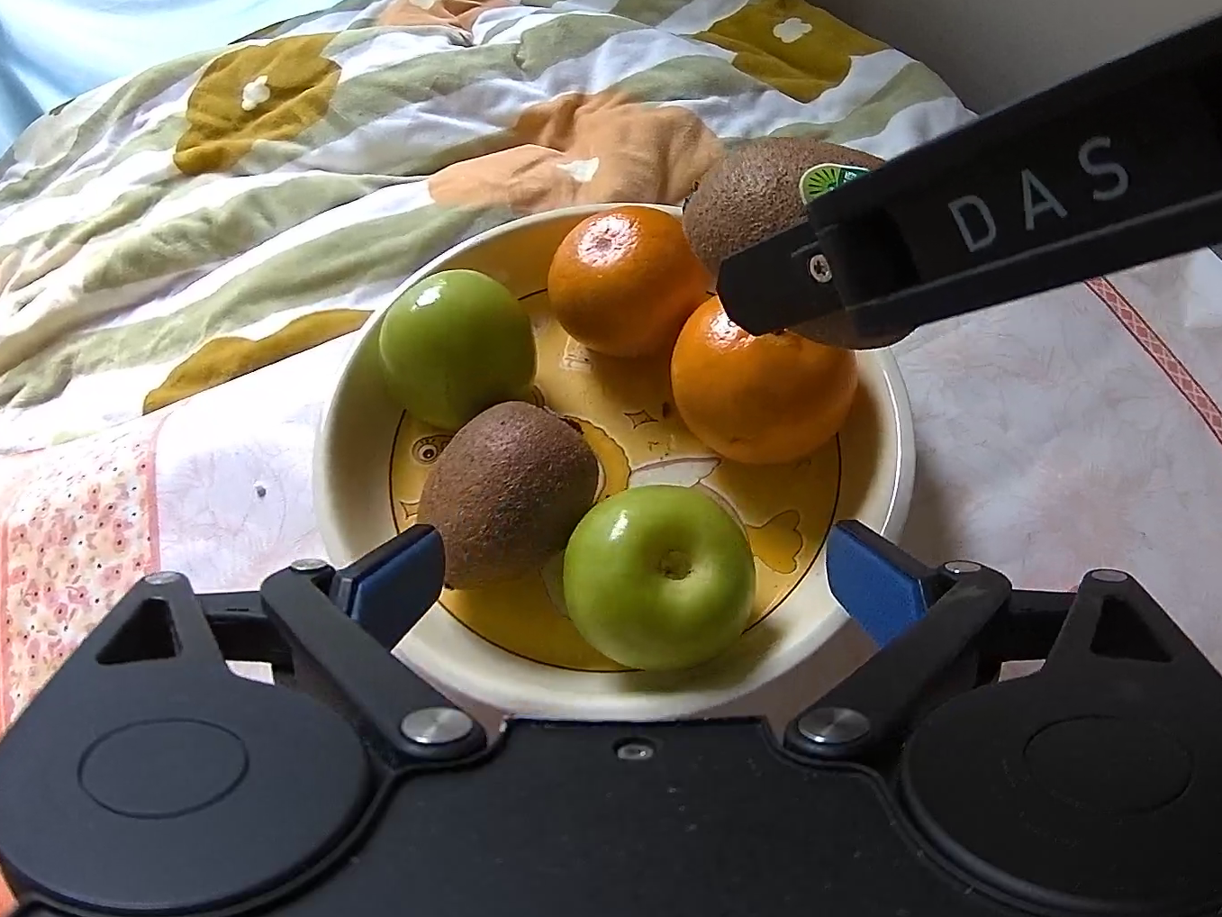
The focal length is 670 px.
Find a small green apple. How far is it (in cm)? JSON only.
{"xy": [457, 346], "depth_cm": 21.8}
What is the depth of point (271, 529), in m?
0.23
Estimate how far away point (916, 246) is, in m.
0.07
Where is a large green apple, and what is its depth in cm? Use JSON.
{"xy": [657, 582], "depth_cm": 16.2}
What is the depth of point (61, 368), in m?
0.53
